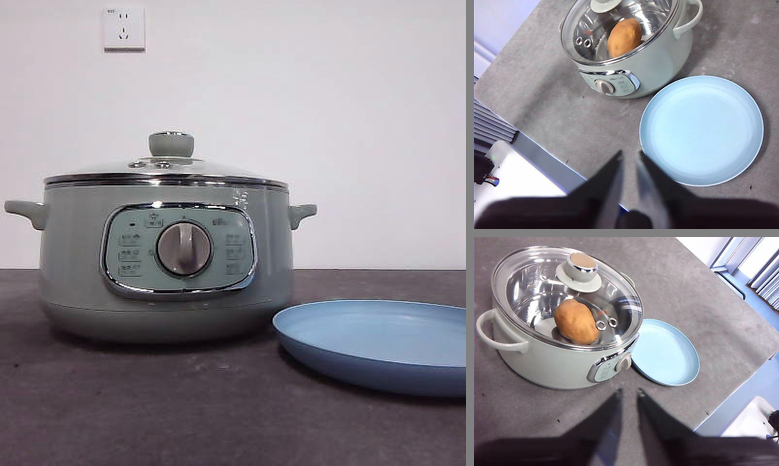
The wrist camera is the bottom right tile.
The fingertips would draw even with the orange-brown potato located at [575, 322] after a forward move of 24.3 cm.
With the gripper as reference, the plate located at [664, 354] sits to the right.
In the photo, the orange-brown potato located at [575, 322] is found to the left of the gripper.
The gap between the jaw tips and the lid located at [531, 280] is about 33.3 cm.
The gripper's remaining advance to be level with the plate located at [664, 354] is 39.2 cm.
